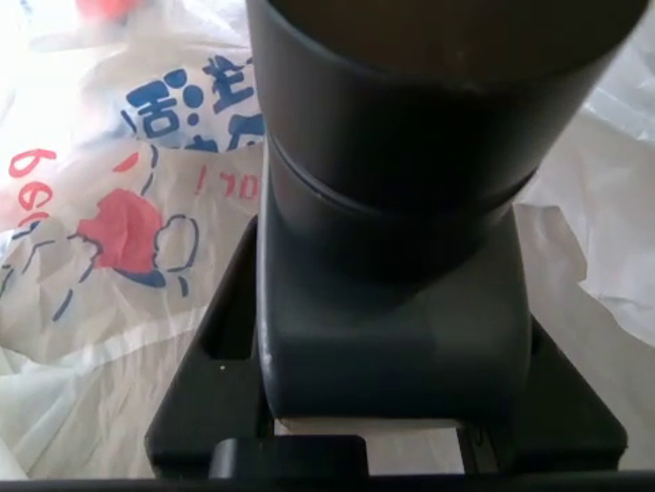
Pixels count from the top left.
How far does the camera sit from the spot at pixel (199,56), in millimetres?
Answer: 163 millimetres
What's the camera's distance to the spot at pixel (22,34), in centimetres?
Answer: 13.9 centimetres
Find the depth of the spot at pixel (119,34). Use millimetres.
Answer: 158 millimetres
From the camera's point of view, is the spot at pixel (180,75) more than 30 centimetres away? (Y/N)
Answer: N
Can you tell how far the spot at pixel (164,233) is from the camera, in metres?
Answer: 0.191 metres
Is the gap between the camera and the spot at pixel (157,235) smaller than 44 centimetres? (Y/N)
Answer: Y
